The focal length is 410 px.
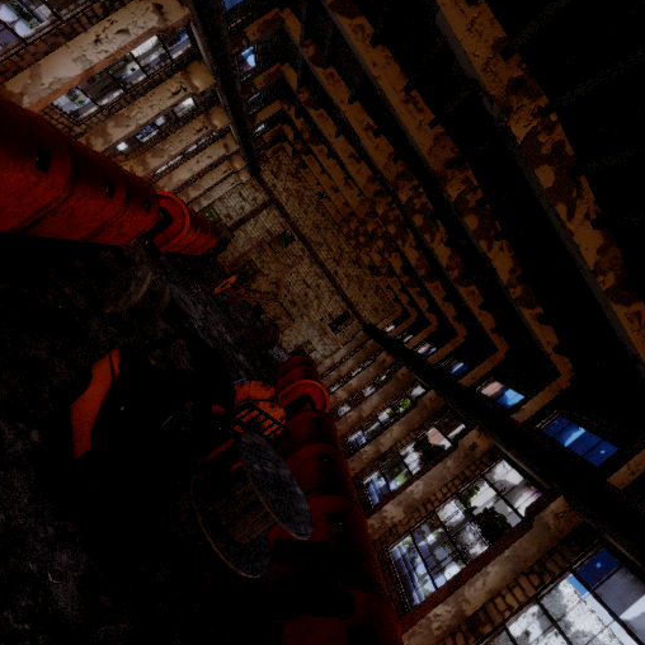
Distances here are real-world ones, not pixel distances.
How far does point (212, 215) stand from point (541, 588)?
31.9 m

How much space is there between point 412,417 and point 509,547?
900 cm

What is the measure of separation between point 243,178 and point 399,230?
17.2 metres

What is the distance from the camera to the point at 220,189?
110ft

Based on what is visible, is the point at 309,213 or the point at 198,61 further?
the point at 309,213

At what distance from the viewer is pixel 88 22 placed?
11387 millimetres

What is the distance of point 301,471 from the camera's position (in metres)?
11.8

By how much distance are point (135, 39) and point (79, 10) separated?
1359 millimetres

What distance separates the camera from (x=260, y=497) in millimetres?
4748

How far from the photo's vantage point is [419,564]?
28219mm

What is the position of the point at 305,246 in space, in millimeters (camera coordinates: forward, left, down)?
(35218, 1341, -6619)

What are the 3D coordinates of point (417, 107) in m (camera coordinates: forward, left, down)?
(12.63, -3.08, -6.95)

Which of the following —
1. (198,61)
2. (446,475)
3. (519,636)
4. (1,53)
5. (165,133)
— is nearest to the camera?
(1,53)

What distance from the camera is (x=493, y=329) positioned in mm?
18476

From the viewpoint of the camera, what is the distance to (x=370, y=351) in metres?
32.2

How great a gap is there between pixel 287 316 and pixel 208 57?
20596 millimetres

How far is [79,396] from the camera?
7.00 meters

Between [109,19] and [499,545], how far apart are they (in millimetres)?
17666

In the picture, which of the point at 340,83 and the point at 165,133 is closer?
the point at 340,83

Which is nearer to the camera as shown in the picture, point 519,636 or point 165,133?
point 165,133

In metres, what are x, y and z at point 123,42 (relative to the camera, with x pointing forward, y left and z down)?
(11.73, 5.58, -7.97)

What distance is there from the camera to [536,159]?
868 cm

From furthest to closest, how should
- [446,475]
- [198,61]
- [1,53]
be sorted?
[198,61]
[446,475]
[1,53]
